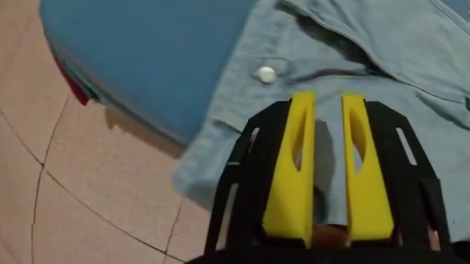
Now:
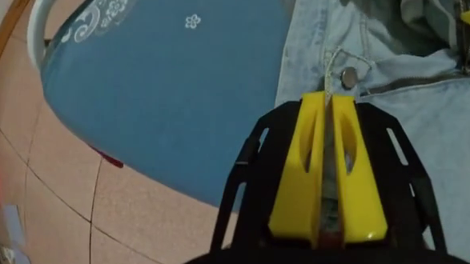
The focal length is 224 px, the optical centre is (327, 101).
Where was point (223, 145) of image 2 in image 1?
[185, 72]
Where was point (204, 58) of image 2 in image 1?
[187, 1]
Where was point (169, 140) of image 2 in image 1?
[140, 60]
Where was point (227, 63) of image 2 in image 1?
[205, 9]
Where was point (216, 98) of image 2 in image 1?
[189, 34]
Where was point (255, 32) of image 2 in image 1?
out of view
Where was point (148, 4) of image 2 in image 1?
out of view
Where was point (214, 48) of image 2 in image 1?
out of view
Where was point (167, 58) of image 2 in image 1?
out of view
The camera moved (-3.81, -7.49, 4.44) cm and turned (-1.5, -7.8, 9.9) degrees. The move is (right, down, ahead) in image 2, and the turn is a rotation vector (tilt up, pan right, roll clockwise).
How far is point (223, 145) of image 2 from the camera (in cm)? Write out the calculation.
In image 1: (185, 72)
Lens distortion: too large to triangulate
Estimated depth: about 27.0 cm
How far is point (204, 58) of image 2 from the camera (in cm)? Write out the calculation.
In image 1: (187, 1)
Lens distortion: too large to triangulate
Estimated depth: about 29.5 cm
